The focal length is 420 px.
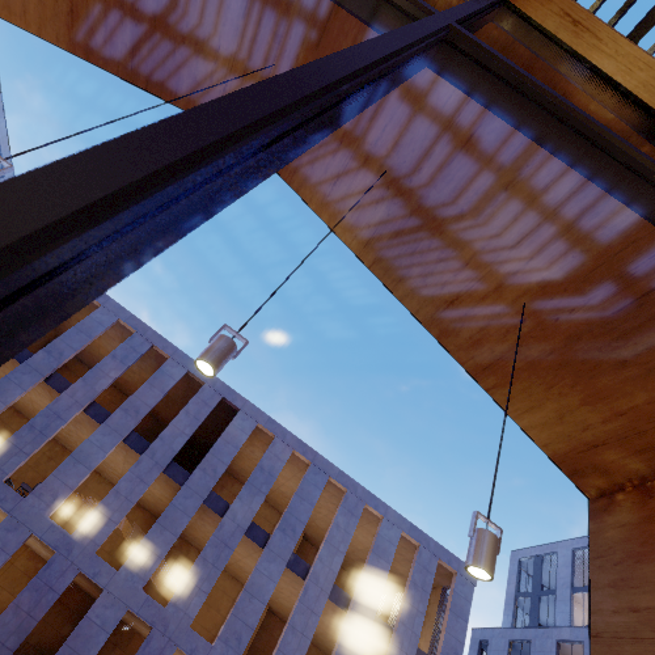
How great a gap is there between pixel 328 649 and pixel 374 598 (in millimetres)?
7001

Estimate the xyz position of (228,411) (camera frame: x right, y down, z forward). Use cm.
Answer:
(-472, 394, 1955)

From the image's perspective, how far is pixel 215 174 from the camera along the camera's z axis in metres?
0.75

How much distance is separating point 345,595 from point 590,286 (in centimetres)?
1712

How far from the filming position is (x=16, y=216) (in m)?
0.45

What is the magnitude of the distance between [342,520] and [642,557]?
1567 centimetres

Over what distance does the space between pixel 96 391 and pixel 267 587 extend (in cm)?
1008

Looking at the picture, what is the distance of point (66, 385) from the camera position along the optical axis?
649 inches

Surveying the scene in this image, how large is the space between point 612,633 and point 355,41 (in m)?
6.11

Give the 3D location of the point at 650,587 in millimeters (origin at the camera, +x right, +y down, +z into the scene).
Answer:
(2732, 2210, 3852)

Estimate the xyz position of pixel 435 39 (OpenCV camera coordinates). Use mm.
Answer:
(453, -1228, 1783)

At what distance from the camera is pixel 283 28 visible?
16.0 feet

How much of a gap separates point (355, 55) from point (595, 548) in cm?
519

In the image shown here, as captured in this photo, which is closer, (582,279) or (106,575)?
(582,279)

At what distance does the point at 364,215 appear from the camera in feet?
17.3

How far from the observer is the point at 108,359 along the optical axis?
17466 millimetres

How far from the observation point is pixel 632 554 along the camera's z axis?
416cm

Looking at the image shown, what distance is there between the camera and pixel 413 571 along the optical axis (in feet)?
60.6

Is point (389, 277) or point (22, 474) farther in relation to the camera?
point (22, 474)

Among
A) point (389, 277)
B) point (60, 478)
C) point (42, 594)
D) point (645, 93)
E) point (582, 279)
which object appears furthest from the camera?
point (60, 478)

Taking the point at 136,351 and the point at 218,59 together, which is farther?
the point at 136,351

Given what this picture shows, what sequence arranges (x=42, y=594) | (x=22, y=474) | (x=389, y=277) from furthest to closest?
(x=22, y=474), (x=42, y=594), (x=389, y=277)

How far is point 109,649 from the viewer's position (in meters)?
17.8
